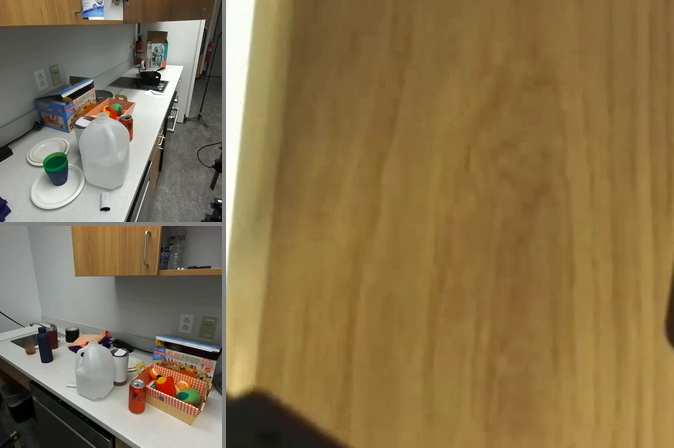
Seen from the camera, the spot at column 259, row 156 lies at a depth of 8.5 inches.
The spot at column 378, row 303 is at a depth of 8.9 inches.
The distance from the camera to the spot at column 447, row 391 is 9.1 inches.
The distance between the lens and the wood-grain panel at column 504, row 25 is 9.6 inches.
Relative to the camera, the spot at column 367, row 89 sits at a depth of 9.0 inches.
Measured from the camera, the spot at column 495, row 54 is 9.6 inches away.
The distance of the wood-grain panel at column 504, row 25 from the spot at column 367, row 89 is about 1.7 inches.
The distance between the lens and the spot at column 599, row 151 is 10.0 inches.
